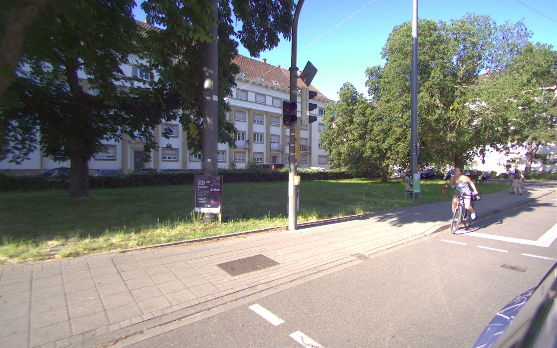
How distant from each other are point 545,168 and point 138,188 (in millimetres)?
63159

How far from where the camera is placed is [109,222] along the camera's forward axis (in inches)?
260

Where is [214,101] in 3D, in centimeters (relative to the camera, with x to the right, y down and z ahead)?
(-144, -159, 690)

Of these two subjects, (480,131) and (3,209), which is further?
(480,131)

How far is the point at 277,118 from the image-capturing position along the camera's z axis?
1981 inches

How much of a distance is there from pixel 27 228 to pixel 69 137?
7.35 metres

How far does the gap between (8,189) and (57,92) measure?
24.5 feet

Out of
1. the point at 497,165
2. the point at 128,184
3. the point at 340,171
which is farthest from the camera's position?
the point at 497,165

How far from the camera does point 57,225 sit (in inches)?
250

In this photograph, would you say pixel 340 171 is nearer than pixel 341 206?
No

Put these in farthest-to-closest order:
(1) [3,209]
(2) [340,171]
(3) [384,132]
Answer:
1. (2) [340,171]
2. (3) [384,132]
3. (1) [3,209]

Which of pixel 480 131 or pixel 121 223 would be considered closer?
pixel 121 223

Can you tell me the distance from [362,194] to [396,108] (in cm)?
1741

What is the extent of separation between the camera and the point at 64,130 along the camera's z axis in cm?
1186

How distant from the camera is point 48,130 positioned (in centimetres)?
1240

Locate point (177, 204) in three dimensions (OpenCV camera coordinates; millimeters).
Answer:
(-3485, 1145, 10304)

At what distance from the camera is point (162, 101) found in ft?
38.6

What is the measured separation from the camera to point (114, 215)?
7900 millimetres

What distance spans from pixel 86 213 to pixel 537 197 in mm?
20785

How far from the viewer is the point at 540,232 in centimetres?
698

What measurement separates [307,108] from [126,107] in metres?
10.8

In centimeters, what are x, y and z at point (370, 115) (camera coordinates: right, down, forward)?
(896, -496, 2688)

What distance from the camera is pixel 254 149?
1843 inches
